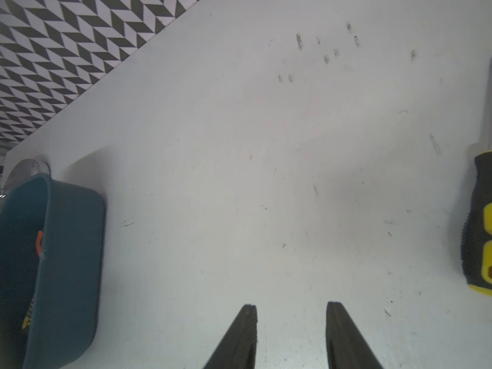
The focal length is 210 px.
Where is the screwdriver located at x=491, y=240 left-right relative to the gripper fingers, and how far? Answer in centimetres. A rough figure will do. Format: JSON Count right as positive. -> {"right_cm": 12}
Determine the lateral and vertical displacement of the end effector required to align it with the teal storage box located at x=36, y=324 in the gripper's frame. Answer in centimetres. A rough figure will do. Format: JSON Positive means right and down. -> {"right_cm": -27, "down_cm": 13}
In gripper-forward terms, how far away is the teal storage box located at x=36, y=324 from the tips? Answer in centimetres. A rough figure will do. Format: JSON -> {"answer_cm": 8}
For the gripper to line up with the screwdriver located at x=491, y=240, what vertical move in the end effector's frame is needed? Answer in centimetres. A rough figure will do. Format: JSON Positive means down. -> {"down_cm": -1}
Along the gripper's pointing direction, would the screwdriver located at x=491, y=240 lie beyond a 6 cm advance? Format: JSON -> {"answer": false}
